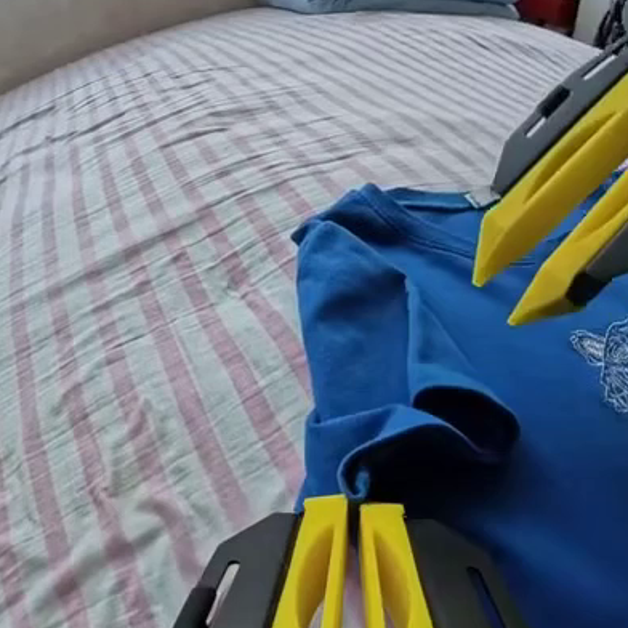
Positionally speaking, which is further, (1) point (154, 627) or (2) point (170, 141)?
(2) point (170, 141)

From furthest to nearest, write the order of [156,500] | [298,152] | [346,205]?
[298,152], [346,205], [156,500]

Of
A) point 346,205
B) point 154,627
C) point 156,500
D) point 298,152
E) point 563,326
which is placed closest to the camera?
point 154,627

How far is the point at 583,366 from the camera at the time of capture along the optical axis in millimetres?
270

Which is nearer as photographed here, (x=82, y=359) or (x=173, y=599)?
(x=173, y=599)

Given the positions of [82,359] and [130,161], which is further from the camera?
[130,161]

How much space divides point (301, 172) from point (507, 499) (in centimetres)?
37.2

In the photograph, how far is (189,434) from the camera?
0.875ft

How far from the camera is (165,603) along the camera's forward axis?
19.1 cm

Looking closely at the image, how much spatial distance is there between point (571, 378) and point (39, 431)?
35.9 centimetres

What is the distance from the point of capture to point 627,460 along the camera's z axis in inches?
8.57

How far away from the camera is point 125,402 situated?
0.952 feet

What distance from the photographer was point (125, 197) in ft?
1.58

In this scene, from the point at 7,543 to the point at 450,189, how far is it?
1.508 feet

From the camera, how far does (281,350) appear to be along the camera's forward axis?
30.7cm

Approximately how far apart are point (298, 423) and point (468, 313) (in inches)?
5.48

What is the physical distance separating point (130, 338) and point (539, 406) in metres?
0.29

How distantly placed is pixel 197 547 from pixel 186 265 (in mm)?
245

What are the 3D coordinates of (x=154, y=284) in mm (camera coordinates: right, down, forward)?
(-131, -31, 377)

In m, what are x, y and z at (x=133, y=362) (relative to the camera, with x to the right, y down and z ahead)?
(-0.129, 0.028, 0.316)

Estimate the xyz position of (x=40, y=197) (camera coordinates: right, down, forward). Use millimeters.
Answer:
(-330, -171, 525)

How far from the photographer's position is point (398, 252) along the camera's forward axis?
354 millimetres

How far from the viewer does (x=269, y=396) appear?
0.919 ft
